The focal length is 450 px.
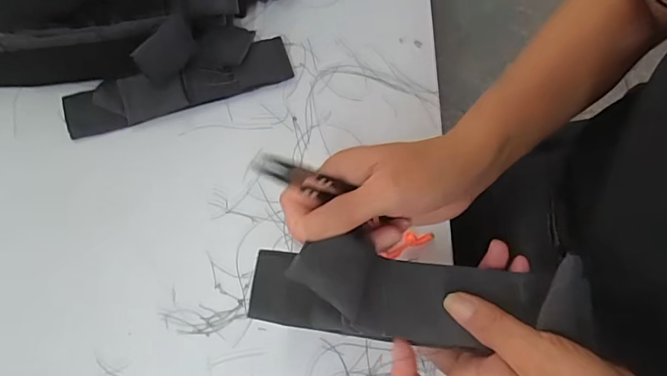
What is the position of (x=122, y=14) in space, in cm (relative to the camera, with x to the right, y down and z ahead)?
(-17.9, -14.8, 38.2)

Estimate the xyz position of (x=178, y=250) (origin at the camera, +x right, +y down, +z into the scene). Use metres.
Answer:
(-0.122, 0.049, 0.354)

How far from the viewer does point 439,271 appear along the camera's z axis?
0.266 m

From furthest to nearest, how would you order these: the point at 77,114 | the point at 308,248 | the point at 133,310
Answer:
the point at 77,114 → the point at 133,310 → the point at 308,248

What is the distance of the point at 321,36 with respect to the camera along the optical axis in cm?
43.7

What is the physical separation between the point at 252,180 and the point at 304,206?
13.6cm

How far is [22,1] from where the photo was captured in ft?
1.256

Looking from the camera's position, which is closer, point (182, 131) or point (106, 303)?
point (106, 303)

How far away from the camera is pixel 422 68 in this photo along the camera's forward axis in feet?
1.396

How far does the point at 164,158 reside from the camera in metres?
0.382

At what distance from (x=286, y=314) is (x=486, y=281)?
0.118m

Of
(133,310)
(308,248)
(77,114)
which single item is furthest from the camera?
(77,114)

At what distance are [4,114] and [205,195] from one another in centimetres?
19.8

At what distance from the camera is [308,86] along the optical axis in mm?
414

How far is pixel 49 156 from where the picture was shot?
380 millimetres

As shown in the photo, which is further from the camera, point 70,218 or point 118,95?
point 118,95

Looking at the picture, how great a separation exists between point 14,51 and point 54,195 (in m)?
0.124

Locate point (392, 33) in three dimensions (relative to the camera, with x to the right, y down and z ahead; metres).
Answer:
(0.058, -0.150, 0.439)

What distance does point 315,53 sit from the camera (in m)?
0.430

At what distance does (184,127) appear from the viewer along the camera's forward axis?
1.289 feet

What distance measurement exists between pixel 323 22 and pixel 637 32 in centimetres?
26.4

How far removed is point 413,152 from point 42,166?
31.6 cm
